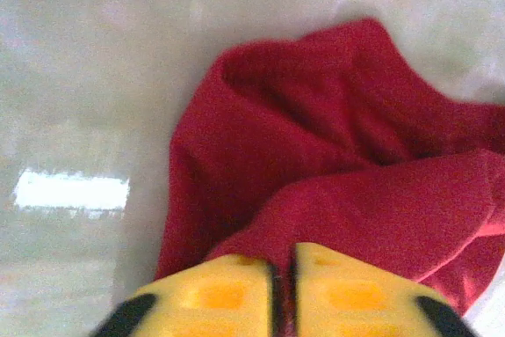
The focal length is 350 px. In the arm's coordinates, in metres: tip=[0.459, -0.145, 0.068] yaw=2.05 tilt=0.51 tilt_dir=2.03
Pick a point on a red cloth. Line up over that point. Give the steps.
Red cloth: pixel (313, 138)
Where the gripper would land: (232, 163)
Gap right in the picture ≈ 0.034 m
Gap up in the picture ≈ 0.003 m
Picture right, in the arm's axes = (cos(yaw), sin(yaw)) = (cos(2.05), sin(2.05)) = (-0.461, 0.887)
Picture up, in the arm's axes = (-sin(yaw), cos(yaw)) = (-0.887, -0.461)
Move = gap right · picture right + gap up · picture up = 0.034 · (-0.461, 0.887) + 0.003 · (-0.887, -0.461) = (-0.018, 0.029) m
Target = tip + move = (0.459, -0.145) + (-0.018, 0.029) = (0.441, -0.116) m
Length of the move = √((-0.018)² + 0.029²) = 0.034 m
Lined up before the move (within 0.02 m)? 0.034 ≥ 0.02, so no
